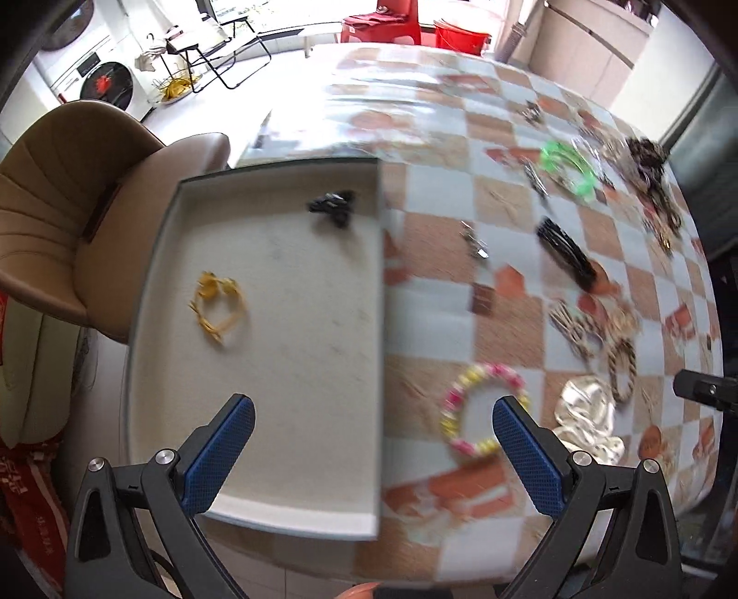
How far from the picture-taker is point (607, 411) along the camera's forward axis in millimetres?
172

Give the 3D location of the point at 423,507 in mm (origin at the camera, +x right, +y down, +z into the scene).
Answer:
(39, 145, 177)

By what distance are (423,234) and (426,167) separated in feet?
0.28

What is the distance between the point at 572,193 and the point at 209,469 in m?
0.39

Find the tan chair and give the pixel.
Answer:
[56, 221]

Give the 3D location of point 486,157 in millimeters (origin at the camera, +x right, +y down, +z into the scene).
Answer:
(128, -176, 265)

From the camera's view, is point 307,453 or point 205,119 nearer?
point 307,453

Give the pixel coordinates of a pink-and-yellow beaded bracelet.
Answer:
(480, 408)

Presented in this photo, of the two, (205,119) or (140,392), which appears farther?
(205,119)

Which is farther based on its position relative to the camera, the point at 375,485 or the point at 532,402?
the point at 532,402

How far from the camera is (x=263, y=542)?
6.49 inches

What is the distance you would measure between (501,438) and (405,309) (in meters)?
0.14

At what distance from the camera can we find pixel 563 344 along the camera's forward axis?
208 millimetres

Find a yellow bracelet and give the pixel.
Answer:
[217, 307]

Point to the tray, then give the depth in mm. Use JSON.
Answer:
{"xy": [258, 516], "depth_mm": 155}

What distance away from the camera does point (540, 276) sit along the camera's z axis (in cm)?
22.6

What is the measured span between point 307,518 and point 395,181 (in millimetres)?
299

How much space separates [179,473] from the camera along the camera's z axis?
0.06 metres

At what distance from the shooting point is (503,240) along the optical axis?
23.6 cm

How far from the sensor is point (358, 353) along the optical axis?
0.681 feet

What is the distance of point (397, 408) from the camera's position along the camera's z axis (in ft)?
0.66
